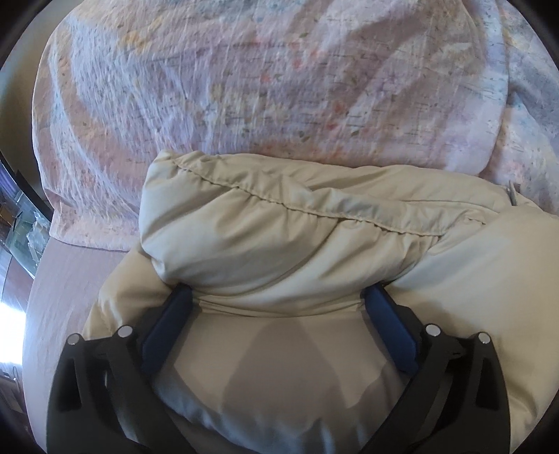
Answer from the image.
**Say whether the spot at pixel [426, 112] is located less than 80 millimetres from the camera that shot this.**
no

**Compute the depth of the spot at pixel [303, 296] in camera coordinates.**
That's 10.6 centimetres.

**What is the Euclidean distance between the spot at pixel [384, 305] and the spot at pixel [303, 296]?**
Roughly 4.2 centimetres in a straight line.

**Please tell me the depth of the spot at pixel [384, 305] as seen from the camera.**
That's 9.2 centimetres.

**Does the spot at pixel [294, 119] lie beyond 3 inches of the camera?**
yes

